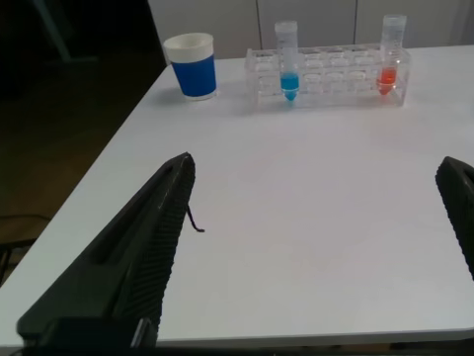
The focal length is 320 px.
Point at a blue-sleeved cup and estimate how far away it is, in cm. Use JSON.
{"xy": [189, 48], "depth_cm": 47.6}
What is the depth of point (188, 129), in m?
0.474
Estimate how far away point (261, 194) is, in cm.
35.9
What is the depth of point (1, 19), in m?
2.527
